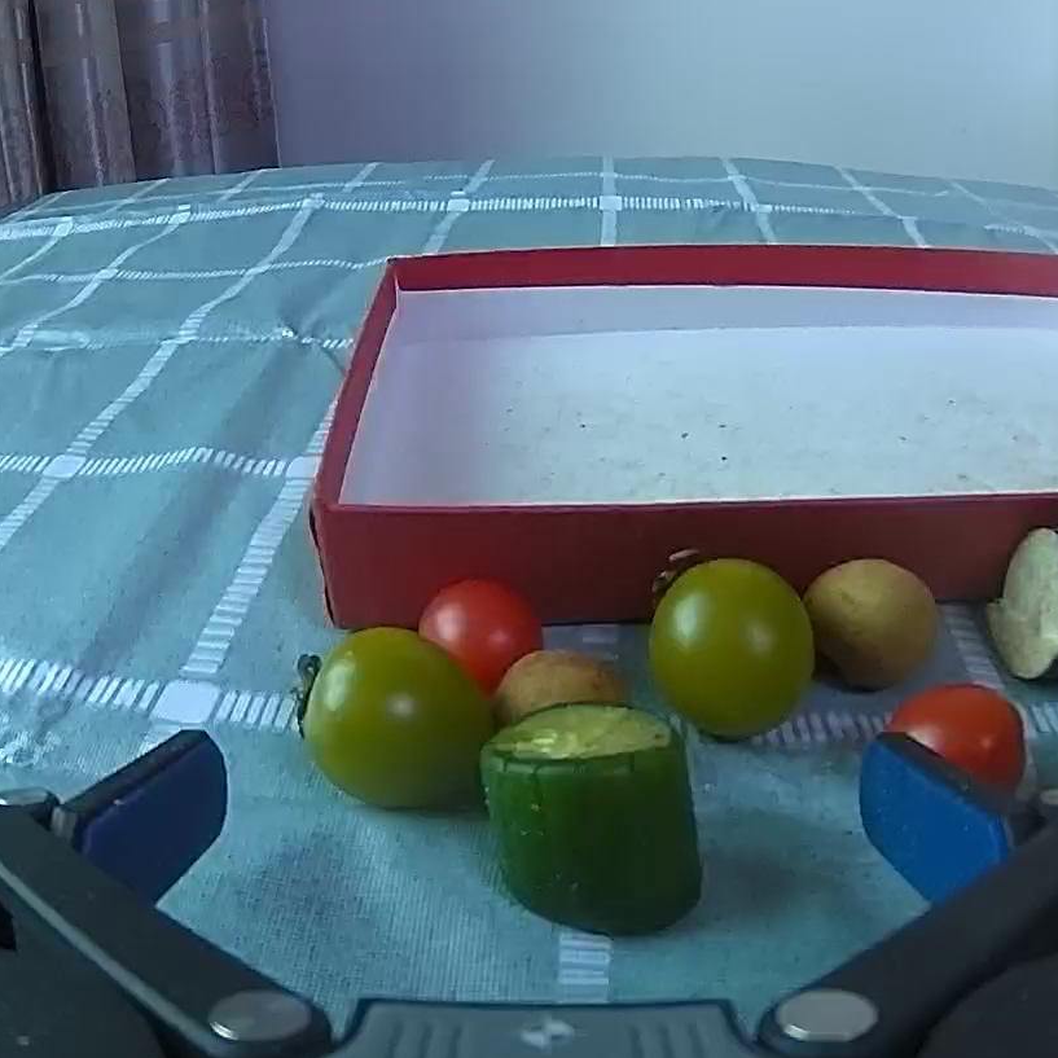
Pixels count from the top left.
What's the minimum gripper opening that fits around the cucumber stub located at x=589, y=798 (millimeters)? 31mm
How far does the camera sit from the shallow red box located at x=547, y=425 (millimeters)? 309mm
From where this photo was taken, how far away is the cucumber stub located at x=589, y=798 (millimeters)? 138mm
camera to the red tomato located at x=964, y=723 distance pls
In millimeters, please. 164mm
